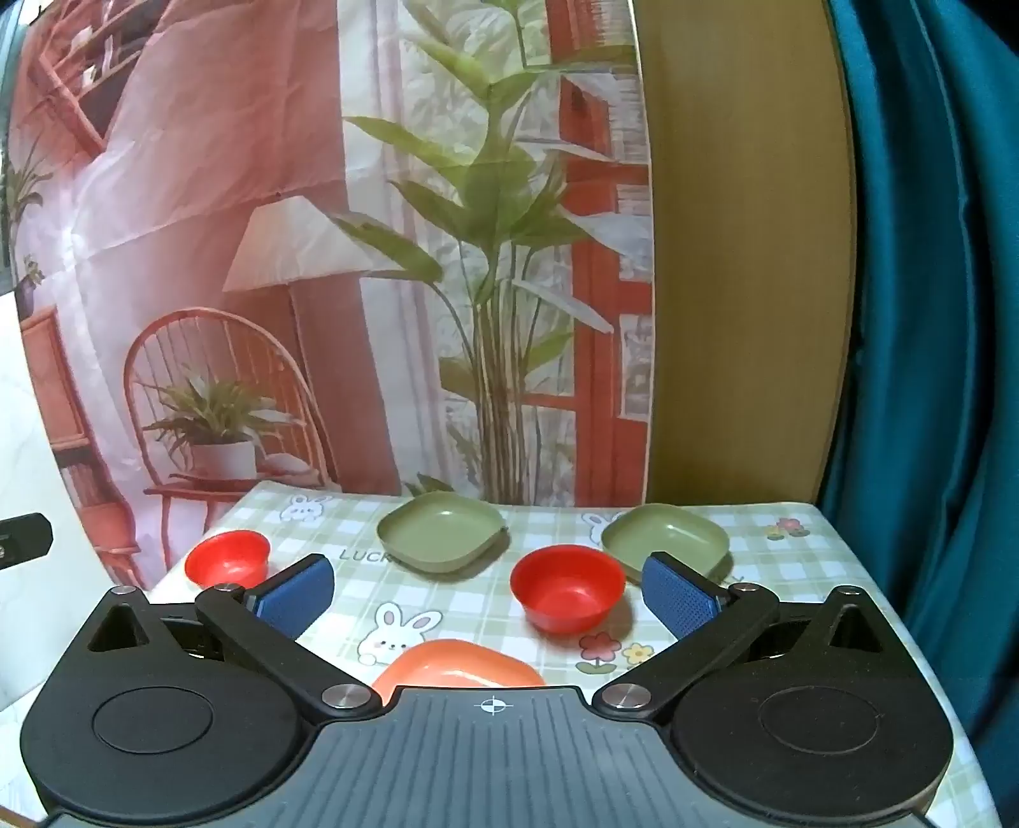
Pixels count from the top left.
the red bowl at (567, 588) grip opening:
4.3 inches.
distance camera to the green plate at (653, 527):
23.6 inches.
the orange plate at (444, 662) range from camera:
15.3 inches.
